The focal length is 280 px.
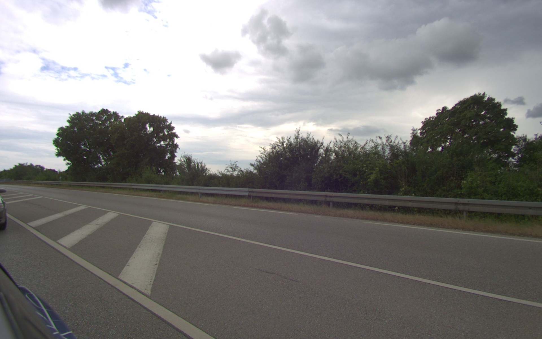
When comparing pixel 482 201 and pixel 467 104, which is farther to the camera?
pixel 467 104

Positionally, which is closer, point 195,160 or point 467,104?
point 195,160

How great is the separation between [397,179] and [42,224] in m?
11.7

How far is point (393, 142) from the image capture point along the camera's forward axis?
37.3 feet

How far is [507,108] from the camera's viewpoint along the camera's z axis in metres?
25.9

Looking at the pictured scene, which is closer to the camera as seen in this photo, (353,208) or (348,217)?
(348,217)

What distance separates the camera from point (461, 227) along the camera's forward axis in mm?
7098

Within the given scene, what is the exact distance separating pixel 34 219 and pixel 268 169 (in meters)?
9.94

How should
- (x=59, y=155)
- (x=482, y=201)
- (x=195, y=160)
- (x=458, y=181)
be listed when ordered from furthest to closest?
(x=59, y=155) → (x=195, y=160) → (x=458, y=181) → (x=482, y=201)

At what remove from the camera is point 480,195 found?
8700mm

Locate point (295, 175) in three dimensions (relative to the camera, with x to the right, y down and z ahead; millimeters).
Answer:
(1344, 287, 12959)

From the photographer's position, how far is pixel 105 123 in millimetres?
35831

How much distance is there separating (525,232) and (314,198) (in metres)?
5.82

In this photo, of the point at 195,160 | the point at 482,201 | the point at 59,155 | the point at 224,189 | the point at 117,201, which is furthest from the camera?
the point at 59,155

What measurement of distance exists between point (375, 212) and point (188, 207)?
7.70m

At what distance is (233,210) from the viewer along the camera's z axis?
446 inches

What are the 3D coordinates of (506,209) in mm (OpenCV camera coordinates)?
(5897, 976, 6942)

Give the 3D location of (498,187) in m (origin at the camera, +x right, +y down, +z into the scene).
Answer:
(7.05, 0.55, 8.57)

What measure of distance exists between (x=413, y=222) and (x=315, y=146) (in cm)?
622

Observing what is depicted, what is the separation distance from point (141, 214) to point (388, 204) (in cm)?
850

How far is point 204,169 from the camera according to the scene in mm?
19474

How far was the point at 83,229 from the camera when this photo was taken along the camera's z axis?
747cm

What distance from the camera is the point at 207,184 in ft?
58.6
